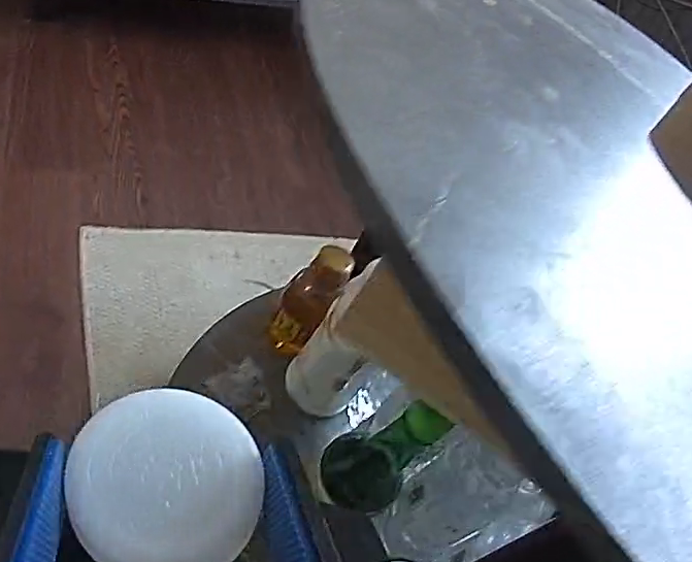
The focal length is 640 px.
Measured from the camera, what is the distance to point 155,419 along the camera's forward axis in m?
0.115

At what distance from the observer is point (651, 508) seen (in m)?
0.146

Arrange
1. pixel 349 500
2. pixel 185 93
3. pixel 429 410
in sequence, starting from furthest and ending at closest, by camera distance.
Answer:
pixel 185 93 > pixel 349 500 > pixel 429 410

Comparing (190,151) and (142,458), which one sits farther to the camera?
(190,151)

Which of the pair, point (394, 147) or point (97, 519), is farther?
point (394, 147)

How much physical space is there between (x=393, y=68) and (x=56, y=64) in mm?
911

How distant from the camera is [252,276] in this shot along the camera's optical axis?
81.9cm

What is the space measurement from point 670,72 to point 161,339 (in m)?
0.593

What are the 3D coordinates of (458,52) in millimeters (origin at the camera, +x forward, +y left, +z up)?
(258, -52, 96)

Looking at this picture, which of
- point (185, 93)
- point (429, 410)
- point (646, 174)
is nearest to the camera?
point (646, 174)

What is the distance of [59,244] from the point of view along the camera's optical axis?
2.384ft

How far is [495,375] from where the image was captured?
0.148 meters

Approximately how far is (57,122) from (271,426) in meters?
0.598

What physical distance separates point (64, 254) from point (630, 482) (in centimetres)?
71.5

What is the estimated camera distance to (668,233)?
0.800ft

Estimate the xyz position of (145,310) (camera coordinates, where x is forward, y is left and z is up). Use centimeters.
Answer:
(71.9, 23.5, -3.5)

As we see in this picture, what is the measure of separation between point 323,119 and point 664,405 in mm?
136

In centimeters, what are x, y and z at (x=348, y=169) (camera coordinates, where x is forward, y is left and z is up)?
(18.1, -0.1, 3.2)

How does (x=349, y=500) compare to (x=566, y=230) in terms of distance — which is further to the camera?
(x=349, y=500)

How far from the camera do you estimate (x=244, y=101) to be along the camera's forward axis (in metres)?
1.054

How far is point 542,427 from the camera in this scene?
0.145 meters

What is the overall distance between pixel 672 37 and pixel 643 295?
1.611 metres

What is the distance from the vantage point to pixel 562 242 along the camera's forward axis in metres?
0.197
